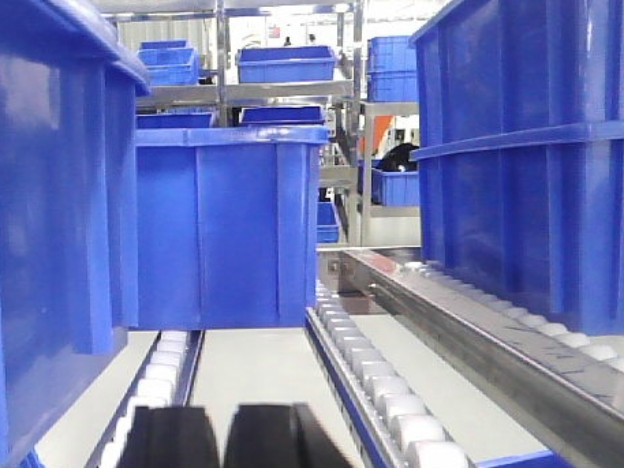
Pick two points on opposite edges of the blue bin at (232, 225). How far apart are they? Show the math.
True size: about 17.3 cm
Edge pixels: (232, 129), (234, 327)
Size in pixels = sqrt((234 - 232)^2 + (327 - 129)^2) = 198 px
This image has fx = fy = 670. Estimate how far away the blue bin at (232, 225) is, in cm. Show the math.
Depth = focal length * true size / size in pixels = 670 * 17.3 / 198 = 58.5 cm
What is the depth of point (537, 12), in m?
0.607
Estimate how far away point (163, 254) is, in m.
0.592
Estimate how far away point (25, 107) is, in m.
0.279
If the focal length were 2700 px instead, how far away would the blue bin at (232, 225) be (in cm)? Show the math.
Depth = focal length * true size / size in pixels = 2700 * 17.3 / 198 = 235.9 cm
